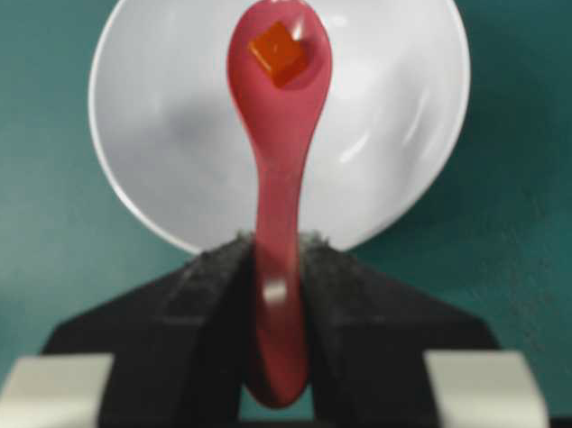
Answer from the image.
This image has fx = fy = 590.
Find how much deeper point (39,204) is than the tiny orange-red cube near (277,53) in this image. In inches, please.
~5.7 inches.
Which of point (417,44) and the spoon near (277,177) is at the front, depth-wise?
The spoon near (277,177).
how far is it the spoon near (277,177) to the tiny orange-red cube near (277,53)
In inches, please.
~1.5 inches.
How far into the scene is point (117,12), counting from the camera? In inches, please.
~9.5 inches.
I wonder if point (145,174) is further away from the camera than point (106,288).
Nope.
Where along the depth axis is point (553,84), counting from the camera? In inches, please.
~11.2 inches.
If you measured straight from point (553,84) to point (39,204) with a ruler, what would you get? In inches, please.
~10.6 inches.
